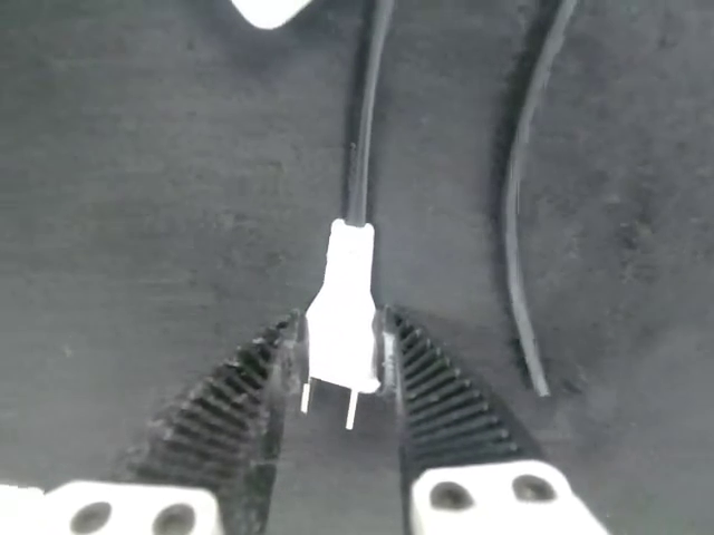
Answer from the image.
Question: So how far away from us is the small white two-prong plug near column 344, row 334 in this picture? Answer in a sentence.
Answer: Looking through the camera, the small white two-prong plug near column 344, row 334 is about 123 mm away.

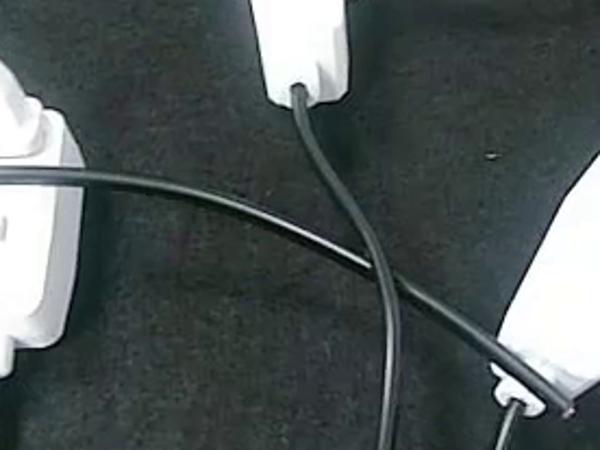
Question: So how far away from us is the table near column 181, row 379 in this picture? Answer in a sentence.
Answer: Looking through the camera, the table near column 181, row 379 is about 214 mm away.

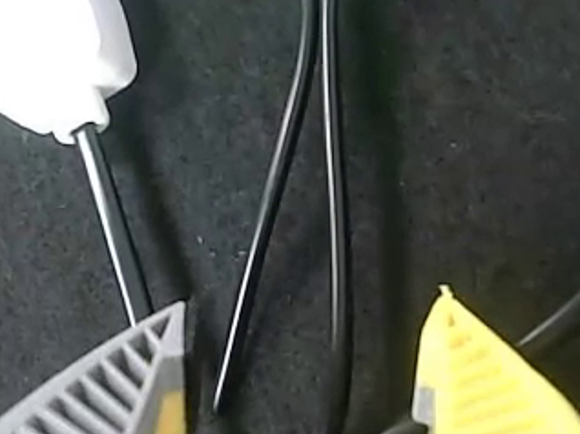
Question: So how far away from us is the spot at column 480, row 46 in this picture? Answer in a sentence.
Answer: Looking through the camera, the spot at column 480, row 46 is about 151 mm away.

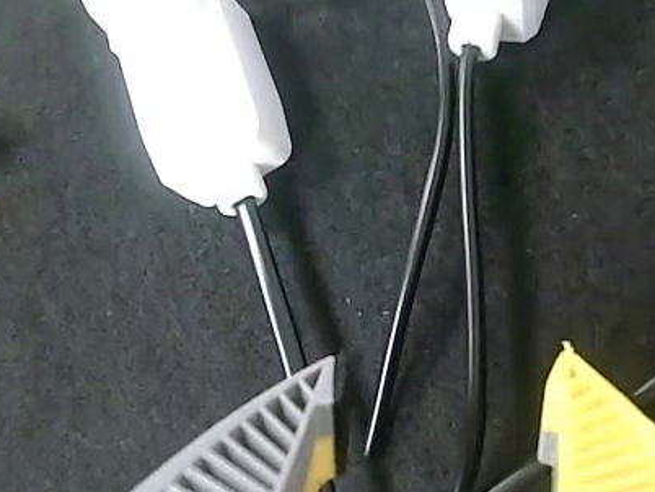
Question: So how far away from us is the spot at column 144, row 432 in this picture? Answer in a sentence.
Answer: Looking through the camera, the spot at column 144, row 432 is about 186 mm away.

